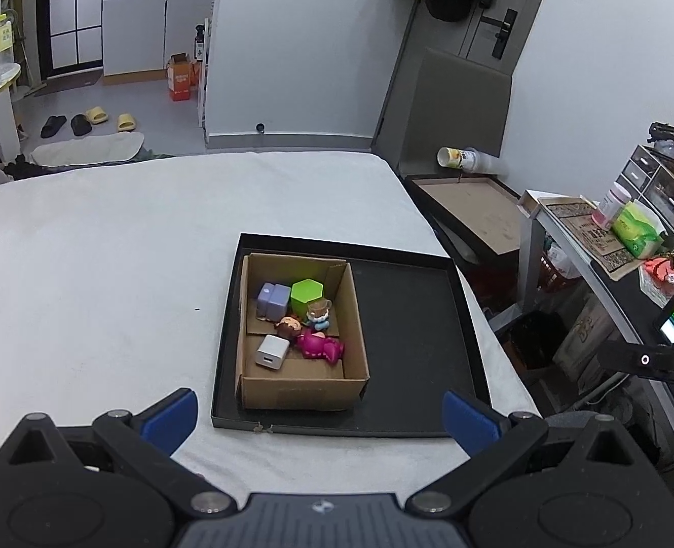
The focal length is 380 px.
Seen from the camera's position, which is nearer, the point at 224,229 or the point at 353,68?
the point at 224,229

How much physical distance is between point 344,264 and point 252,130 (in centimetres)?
148.9

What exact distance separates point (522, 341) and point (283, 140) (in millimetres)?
1468

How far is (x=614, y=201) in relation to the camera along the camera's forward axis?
550 millimetres

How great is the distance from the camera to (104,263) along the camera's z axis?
21.86 inches

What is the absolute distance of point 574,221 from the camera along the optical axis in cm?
56.3

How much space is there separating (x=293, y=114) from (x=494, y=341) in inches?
60.56

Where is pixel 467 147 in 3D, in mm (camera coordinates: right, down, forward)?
(411, -404, 1093)

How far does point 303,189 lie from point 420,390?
1.625 feet

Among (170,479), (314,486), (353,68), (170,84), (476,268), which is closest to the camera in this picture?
(170,479)

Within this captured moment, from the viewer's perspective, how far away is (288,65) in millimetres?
1550

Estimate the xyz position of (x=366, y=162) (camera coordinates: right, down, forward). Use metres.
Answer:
(0.076, -0.290, 0.948)

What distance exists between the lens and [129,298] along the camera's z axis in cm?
51.9

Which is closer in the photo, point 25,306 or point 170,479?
point 170,479

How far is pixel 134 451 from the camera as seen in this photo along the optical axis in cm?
6.8

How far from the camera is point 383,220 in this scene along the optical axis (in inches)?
30.77

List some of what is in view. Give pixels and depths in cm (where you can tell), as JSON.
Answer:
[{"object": "dark side table", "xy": [648, 304]}, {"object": "brown cardboard box", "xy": [354, 317], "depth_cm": 48.0}, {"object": "green hexagonal block", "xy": [307, 293], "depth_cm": 51.7}, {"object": "cup", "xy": [452, 157], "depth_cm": 102.8}, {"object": "flat black tray", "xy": [406, 348], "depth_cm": 56.3}, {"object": "white charger cube", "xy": [268, 356], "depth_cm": 46.7}]

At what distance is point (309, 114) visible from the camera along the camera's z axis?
1.778m
